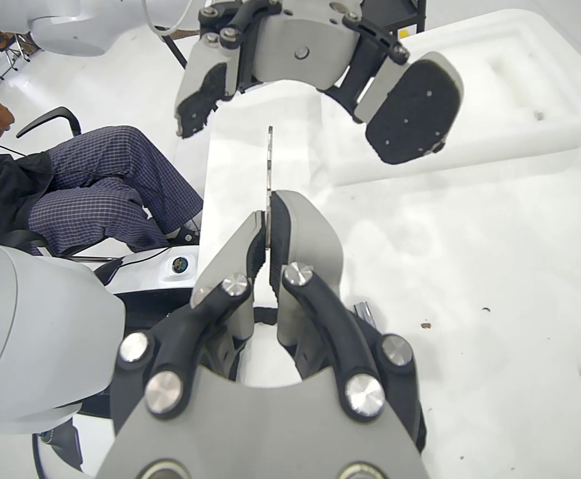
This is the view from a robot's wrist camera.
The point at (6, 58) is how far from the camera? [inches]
91.5
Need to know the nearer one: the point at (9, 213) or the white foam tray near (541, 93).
white foam tray near (541, 93)
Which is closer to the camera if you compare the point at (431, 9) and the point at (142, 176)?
point at (142, 176)
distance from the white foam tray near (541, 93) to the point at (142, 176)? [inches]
34.1
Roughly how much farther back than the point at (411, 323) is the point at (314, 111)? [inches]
5.6
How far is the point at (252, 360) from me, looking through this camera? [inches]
13.0
